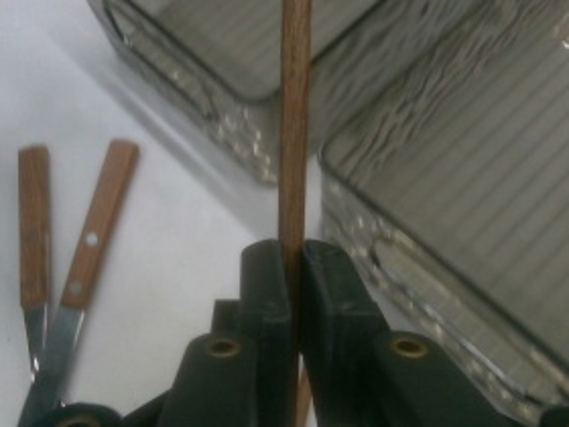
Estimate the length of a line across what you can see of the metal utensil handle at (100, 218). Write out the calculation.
Real span ≈ 9.6 cm
Endpoints: (71, 307), (127, 142)
Span in the image = √((127 − 71)² + (307 − 142)²) = 174 px
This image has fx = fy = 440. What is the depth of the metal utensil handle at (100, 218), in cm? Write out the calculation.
Depth = focal length × real span ÷ span in the image = 440 × 9.6 ÷ 174 = 24.3 cm
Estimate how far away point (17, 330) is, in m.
0.232
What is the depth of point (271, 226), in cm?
23.4
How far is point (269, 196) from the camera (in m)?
0.240
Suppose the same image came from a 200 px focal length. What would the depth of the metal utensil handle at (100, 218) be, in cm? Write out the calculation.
Depth = focal length × real span ÷ span in the image = 200 × 9.6 ÷ 174 = 11.0 cm
